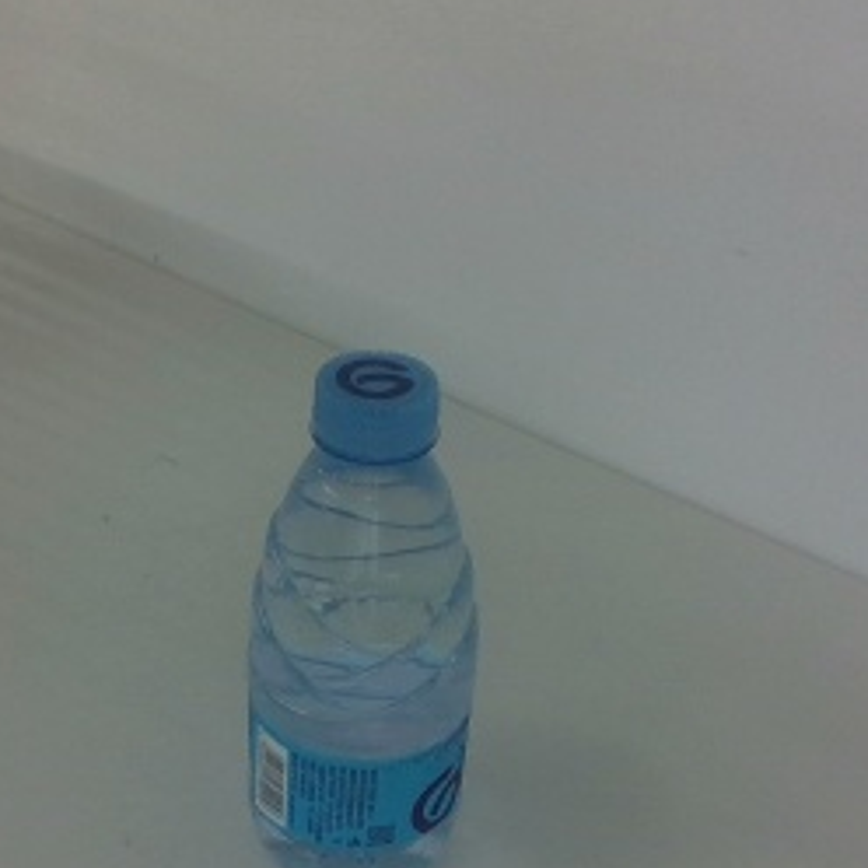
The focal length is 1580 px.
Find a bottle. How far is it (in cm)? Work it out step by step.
Location: (362, 603)
Edge pixels: (253, 623), (477, 623)
Apparent span = 477 - 253 = 224 px
True span ≈ 6.1 cm
Distance = focal length × true span / apparent span = 1580 × 6.1 / 224 = 43.0 cm
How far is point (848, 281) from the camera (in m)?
0.551
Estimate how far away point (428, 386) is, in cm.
39.0
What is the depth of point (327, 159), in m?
0.669
